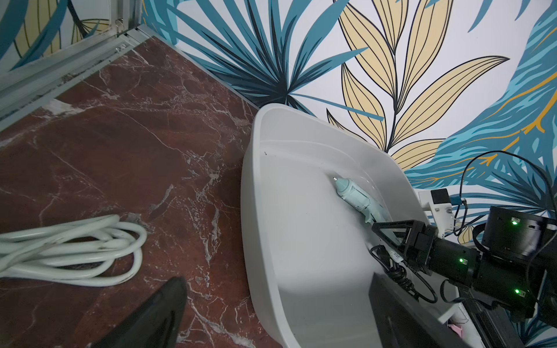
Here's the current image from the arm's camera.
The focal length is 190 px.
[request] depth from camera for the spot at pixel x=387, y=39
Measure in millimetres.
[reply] roughly 338 millimetres
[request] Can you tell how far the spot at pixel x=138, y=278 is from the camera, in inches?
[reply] roughly 7.6 inches
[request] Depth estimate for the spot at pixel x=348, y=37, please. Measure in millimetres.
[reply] roughly 344 millimetres
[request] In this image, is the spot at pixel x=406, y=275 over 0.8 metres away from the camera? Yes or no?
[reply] no
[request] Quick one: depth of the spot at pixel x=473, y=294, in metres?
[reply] roughly 0.288 metres
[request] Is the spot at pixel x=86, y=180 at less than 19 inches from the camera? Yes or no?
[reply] yes
